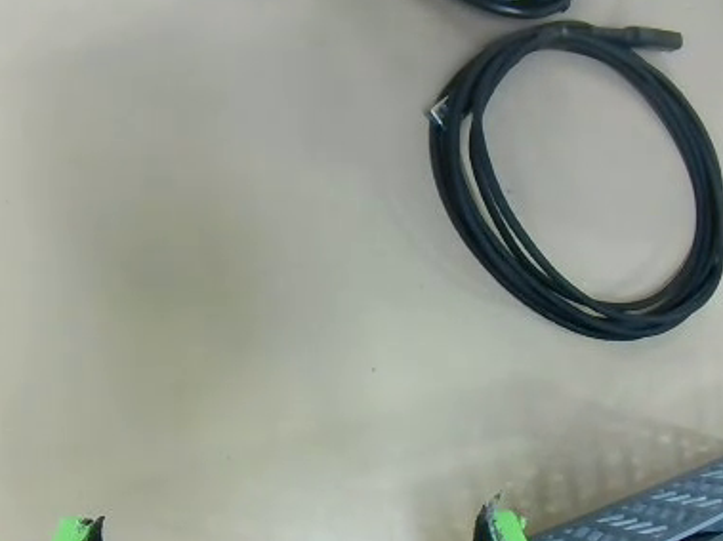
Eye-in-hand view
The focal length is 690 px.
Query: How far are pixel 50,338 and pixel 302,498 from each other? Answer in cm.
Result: ~13.0 centimetres.
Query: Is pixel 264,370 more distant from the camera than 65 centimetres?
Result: No.
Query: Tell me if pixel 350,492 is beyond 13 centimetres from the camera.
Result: Yes.
